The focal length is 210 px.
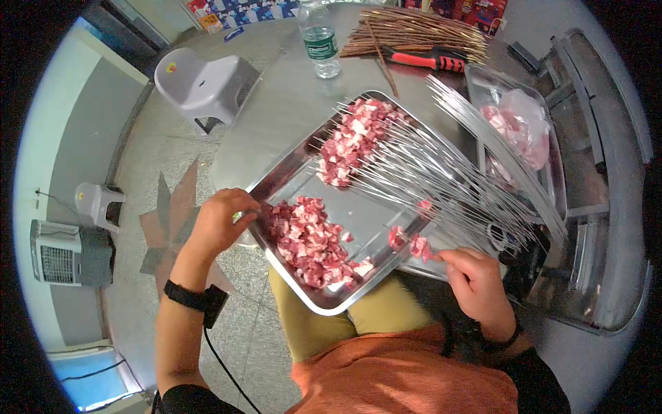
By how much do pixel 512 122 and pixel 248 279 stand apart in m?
1.10

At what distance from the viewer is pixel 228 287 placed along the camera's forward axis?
87.2 cm

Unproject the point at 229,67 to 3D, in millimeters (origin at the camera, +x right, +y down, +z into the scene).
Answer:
(-531, -717, 771)

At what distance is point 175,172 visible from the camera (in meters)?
1.10

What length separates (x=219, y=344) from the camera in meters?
0.82

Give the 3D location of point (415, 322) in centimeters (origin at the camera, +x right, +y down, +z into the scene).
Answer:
(15.5, 21.7, 35.4)

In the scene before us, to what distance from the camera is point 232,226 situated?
0.26m

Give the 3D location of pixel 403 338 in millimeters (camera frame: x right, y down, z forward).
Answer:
(123, 228, 321)

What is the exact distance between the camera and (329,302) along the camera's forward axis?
335 millimetres

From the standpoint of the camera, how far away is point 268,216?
14.48 inches

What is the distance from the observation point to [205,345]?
23.7 cm

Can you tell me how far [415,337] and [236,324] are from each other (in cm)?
91.6

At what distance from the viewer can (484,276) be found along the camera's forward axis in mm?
174

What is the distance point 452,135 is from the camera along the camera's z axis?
0.37 metres
